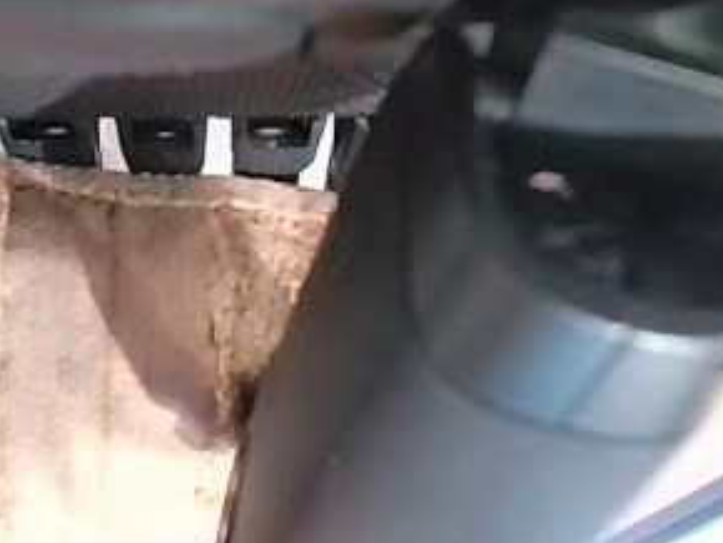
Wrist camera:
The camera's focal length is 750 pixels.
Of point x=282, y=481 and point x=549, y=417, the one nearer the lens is point x=549, y=417.
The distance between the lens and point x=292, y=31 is 61 mm.
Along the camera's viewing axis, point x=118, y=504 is 104 mm out.
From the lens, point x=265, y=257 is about 103 mm away.
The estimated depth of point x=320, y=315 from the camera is 78 mm.
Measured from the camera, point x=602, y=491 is 71 mm away.
